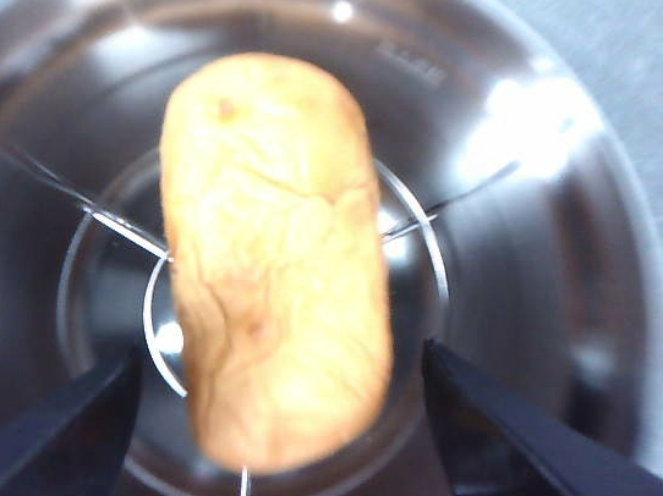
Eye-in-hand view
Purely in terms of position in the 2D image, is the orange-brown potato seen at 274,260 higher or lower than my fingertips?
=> higher
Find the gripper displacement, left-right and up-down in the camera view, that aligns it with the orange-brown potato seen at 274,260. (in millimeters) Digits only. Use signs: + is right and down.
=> (-2, -28)
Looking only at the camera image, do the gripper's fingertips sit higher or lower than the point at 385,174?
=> lower
